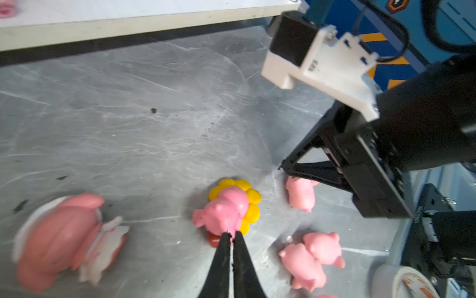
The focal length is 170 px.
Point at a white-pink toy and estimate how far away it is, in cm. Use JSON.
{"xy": [321, 243], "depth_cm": 18.7}
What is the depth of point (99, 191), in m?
0.155
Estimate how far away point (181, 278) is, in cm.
15.2
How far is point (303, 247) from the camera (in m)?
0.180
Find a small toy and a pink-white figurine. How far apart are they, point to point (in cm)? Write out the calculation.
Small toy: at (300, 186), depth: about 20.7 cm
Pink-white figurine: at (303, 265), depth: about 16.8 cm
Difference across the image: about 6.6 cm
Depth difference = 20.7 - 16.8 = 3.9 cm
Distance = sqrt(difference across the image^2 + depth difference^2) = sqrt(6.6^2 + 3.9^2) = 7.7 cm
